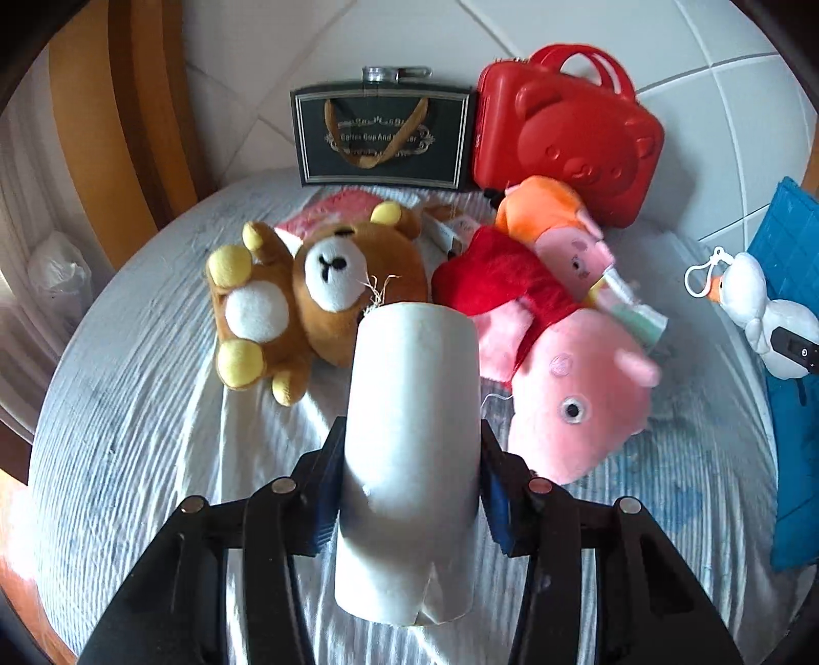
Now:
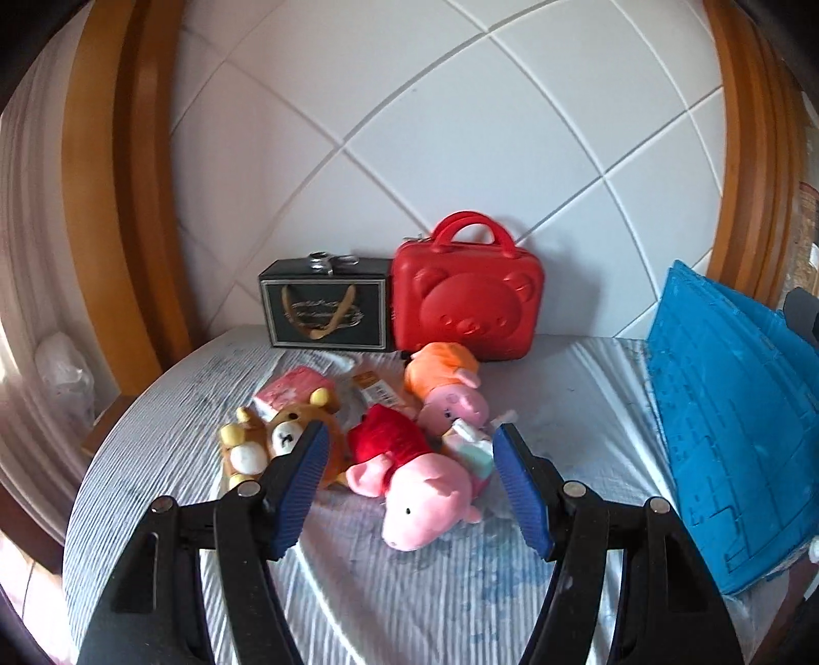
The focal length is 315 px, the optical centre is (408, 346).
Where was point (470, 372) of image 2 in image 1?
[589, 219]
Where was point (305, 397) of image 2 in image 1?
[361, 217]
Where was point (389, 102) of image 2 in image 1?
out of view
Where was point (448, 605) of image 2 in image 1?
hidden
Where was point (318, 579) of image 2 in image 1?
hidden
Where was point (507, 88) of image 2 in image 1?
out of view
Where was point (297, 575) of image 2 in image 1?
hidden
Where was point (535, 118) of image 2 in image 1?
out of view
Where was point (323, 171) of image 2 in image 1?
out of view
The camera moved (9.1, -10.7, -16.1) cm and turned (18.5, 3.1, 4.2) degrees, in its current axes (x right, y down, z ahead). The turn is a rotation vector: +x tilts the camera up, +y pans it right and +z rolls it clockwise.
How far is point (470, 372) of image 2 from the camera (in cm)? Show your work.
Match in image 1: (589, 219)
Lens distortion: too large to triangulate
Estimated depth ≈ 51.9 cm
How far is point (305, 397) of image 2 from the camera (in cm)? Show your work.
Match in image 1: (361, 217)
Lens distortion: too large to triangulate
Estimated depth ≈ 48.2 cm
